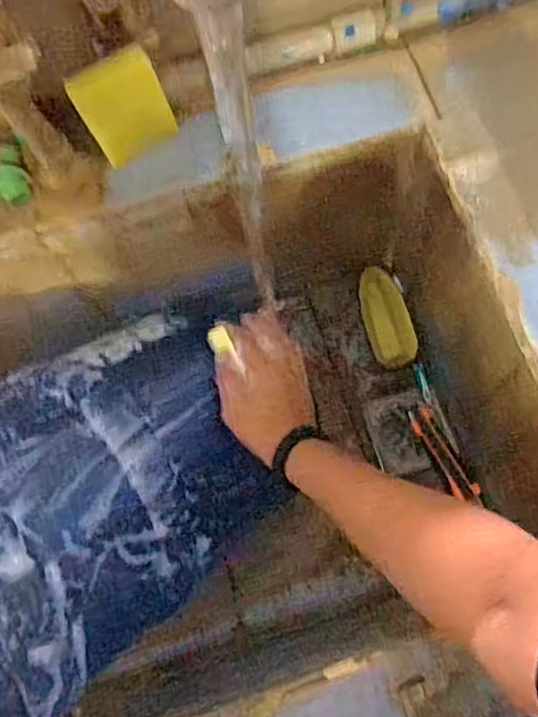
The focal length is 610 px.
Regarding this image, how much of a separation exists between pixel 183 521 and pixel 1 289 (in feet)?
1.031

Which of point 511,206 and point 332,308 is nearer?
point 511,206

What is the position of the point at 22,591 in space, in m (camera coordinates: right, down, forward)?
(-0.153, 0.146, 0.403)

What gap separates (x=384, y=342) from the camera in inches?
29.83

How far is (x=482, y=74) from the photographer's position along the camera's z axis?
58.8 centimetres

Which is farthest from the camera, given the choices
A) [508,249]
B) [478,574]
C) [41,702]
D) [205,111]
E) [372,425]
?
[372,425]

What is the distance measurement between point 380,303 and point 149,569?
42.1cm

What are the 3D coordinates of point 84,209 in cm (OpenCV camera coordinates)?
(-17.4, -14.3, 59.2)

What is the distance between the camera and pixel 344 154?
0.600 m

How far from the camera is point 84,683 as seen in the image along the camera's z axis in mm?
451

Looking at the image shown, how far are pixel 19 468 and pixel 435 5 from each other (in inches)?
22.12

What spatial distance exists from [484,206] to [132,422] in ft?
1.179

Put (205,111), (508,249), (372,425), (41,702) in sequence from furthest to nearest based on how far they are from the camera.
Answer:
1. (372,425)
2. (205,111)
3. (508,249)
4. (41,702)

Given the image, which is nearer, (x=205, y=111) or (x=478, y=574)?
(x=478, y=574)

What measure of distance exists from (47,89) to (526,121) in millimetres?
442

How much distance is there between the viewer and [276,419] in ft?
1.685

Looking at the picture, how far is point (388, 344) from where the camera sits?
29.78 inches

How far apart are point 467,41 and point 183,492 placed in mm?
514

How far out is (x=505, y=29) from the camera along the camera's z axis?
592 mm

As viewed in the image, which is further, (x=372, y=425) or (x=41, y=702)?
(x=372, y=425)

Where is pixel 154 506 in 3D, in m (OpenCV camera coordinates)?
(-0.086, 0.113, 0.481)

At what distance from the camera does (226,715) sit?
44.7 centimetres

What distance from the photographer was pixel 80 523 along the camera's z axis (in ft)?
1.445
